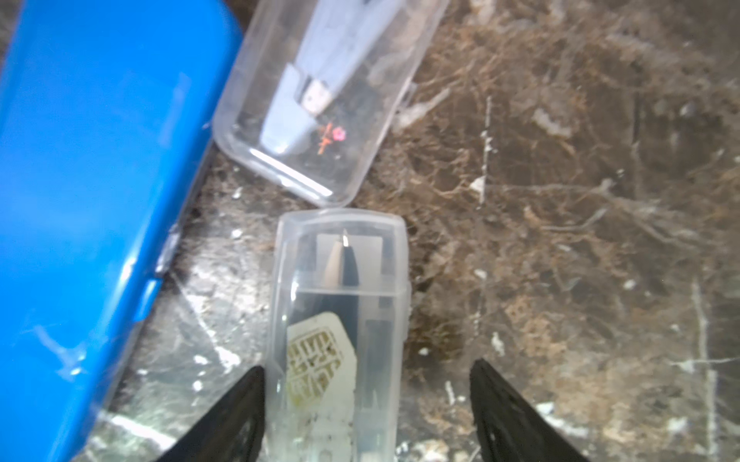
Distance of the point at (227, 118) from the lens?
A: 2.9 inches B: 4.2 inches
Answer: A
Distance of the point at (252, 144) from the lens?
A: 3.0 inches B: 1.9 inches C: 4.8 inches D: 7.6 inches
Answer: A
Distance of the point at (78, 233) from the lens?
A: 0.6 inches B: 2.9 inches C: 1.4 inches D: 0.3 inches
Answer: B
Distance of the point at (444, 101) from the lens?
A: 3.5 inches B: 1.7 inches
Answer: A
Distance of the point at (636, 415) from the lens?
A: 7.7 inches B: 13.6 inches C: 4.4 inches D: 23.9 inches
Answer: C
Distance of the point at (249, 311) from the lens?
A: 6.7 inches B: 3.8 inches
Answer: B
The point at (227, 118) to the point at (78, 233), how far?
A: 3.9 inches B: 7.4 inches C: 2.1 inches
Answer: C
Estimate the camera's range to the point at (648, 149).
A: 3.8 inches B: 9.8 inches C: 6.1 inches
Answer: A
